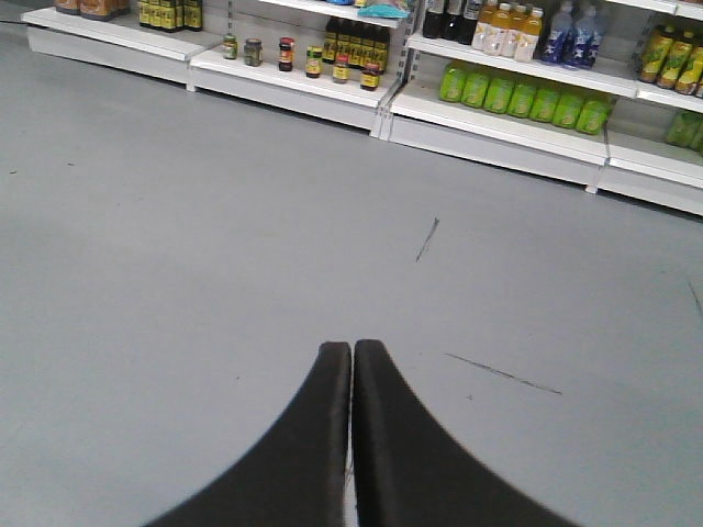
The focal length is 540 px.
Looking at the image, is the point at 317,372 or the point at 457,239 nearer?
the point at 317,372

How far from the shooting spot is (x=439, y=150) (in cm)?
239.1

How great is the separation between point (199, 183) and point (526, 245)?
45.71 inches

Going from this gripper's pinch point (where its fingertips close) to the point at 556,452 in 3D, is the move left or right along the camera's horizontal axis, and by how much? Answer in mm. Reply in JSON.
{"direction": "right", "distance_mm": 453}

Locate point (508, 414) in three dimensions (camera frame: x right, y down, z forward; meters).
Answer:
(0.367, 0.389, 1.266)

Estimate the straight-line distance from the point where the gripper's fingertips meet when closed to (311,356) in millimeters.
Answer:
1237

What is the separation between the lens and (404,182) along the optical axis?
2.129m

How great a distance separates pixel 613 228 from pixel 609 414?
0.947 m

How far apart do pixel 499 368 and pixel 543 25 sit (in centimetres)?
150.9

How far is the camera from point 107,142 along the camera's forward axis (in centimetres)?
207.7

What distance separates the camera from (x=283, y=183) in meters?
1.997

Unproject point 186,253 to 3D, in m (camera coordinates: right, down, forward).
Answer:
(-0.479, 0.018, 1.596)

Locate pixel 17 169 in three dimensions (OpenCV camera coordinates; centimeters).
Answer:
(-111.4, -26.0, 184.0)

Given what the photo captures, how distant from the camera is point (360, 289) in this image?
1564 mm

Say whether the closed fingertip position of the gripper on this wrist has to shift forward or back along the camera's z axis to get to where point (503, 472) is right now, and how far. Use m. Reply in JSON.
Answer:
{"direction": "forward", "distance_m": 1.020}

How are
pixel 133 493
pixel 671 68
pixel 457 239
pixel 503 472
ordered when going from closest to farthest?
pixel 133 493 < pixel 503 472 < pixel 457 239 < pixel 671 68

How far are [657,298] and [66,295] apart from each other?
5.645 ft

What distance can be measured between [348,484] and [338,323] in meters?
1.341

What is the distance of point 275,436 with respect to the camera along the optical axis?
8.1cm

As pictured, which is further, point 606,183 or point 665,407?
point 606,183

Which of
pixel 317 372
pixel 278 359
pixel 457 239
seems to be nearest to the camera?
pixel 317 372

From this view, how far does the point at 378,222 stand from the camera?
6.131 ft

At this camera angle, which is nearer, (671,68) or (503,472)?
(503,472)

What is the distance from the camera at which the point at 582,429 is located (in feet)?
4.132

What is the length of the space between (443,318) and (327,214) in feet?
1.918

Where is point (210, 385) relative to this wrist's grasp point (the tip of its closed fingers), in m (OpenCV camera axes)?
(-0.311, 0.281, 1.099)

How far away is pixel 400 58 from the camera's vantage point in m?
2.619
